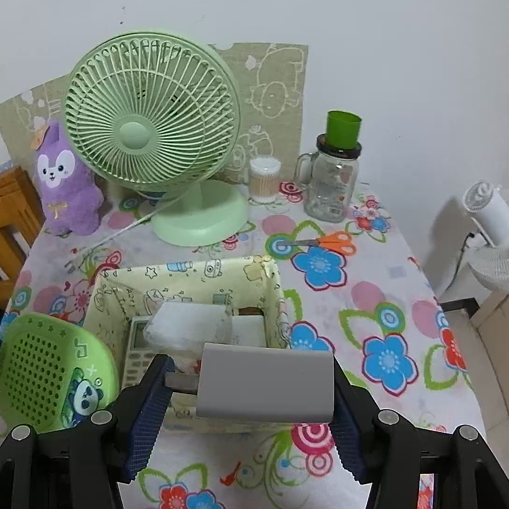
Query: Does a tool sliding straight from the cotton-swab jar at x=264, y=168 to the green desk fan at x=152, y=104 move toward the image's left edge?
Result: yes
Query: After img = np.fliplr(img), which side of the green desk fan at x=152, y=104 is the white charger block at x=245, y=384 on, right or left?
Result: left
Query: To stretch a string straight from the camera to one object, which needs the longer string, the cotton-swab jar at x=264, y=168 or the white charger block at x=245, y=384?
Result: the cotton-swab jar
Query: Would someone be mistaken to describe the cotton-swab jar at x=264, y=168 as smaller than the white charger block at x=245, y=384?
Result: yes
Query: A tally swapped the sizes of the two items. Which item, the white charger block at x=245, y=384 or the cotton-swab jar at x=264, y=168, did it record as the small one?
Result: the cotton-swab jar
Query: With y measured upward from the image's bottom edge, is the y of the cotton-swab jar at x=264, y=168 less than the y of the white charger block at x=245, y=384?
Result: no
